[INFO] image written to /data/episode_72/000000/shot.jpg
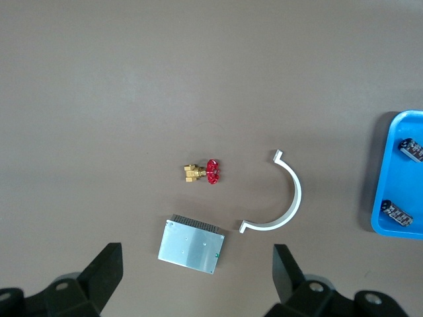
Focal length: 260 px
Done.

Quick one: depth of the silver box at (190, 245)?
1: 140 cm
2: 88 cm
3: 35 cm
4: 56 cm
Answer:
4
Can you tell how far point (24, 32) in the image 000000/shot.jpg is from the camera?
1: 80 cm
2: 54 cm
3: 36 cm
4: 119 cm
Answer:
2
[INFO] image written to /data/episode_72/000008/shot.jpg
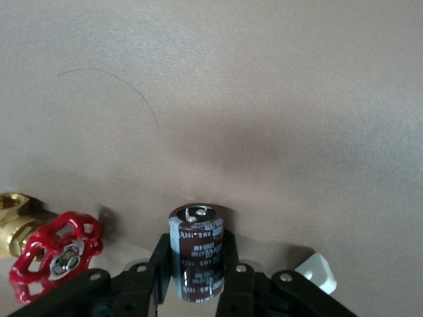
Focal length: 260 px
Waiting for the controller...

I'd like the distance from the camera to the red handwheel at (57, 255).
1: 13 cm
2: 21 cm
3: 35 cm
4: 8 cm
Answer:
1
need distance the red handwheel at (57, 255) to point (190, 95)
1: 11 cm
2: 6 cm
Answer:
1
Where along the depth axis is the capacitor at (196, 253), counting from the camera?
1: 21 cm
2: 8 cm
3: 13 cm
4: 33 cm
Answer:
3
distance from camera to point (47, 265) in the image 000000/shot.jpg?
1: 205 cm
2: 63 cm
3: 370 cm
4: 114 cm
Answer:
2
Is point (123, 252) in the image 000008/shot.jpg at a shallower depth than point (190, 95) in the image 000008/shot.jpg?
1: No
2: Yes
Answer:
1
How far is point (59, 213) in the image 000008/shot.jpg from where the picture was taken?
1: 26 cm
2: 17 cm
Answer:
2
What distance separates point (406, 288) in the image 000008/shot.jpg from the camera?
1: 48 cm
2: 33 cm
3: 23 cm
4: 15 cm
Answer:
4
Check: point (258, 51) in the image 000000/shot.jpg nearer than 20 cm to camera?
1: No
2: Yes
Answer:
1
